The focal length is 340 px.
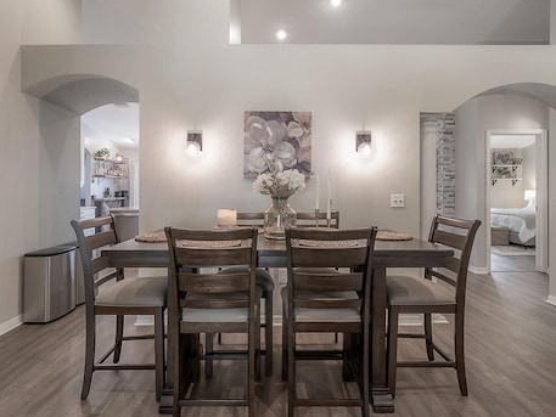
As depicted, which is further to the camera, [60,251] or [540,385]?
[60,251]

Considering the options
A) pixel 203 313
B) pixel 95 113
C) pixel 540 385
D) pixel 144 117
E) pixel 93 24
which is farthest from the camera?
pixel 95 113

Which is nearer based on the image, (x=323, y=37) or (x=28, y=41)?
(x=28, y=41)

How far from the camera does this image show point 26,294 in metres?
3.03

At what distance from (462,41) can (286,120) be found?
12.9 ft

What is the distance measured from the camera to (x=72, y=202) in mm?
3885

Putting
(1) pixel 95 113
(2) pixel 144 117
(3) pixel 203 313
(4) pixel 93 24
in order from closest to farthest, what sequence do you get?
1. (3) pixel 203 313
2. (2) pixel 144 117
3. (4) pixel 93 24
4. (1) pixel 95 113

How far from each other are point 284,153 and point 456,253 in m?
3.86

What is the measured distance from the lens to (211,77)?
309 centimetres

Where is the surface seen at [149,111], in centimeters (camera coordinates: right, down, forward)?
(-121, -91, 306)

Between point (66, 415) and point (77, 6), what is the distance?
15.0 ft

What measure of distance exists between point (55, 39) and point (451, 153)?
5.87 meters

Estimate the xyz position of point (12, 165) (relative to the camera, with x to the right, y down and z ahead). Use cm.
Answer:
(-239, -39, 287)

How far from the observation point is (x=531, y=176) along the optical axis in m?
9.34

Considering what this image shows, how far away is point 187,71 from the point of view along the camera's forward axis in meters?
3.08

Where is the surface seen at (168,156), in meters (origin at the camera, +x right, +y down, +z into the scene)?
(-1.03, -0.49, 3.10)

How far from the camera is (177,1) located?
3.09 meters

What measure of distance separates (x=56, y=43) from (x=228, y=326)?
12.8ft

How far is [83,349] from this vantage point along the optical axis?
2575 mm

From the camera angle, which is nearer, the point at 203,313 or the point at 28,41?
the point at 203,313

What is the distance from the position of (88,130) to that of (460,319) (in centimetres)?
932

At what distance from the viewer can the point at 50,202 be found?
11.3ft

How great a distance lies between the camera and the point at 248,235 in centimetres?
163
